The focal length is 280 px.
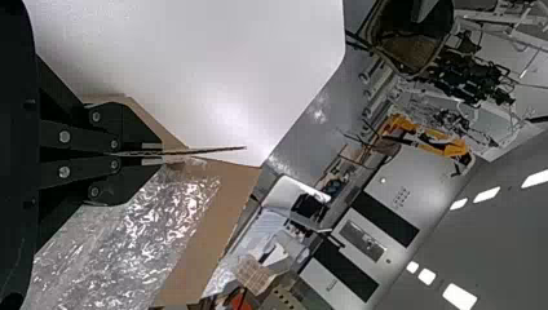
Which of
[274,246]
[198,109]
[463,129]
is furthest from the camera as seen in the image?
[463,129]

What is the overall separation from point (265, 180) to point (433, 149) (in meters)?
4.464

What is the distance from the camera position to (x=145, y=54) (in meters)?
0.291

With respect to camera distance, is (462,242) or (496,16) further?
(462,242)

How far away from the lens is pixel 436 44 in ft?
5.573

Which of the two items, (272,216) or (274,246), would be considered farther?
(274,246)

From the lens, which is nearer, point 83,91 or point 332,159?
point 83,91

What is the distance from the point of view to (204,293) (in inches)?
44.72

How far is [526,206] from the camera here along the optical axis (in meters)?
4.303

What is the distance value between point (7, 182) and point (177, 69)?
10.69 inches

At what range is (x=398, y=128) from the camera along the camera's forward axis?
6343mm

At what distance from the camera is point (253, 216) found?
1.107m

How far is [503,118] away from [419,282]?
3.965m

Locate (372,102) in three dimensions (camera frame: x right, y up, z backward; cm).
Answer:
(147.8, 77.1, -418.9)

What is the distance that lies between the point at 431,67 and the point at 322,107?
44.14 inches

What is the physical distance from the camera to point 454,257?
5.501 m

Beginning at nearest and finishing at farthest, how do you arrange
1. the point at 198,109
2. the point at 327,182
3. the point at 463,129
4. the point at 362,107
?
the point at 198,109
the point at 463,129
the point at 362,107
the point at 327,182

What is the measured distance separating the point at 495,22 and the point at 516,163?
14.536ft

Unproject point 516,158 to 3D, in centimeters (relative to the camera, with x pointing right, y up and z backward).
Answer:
(514.8, -9.1, -589.1)

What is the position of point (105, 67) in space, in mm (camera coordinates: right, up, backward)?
(-164, 84, -269)

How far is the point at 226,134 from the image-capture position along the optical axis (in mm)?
470

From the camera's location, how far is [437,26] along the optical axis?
155.1 cm

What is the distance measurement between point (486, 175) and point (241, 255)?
8.100 metres
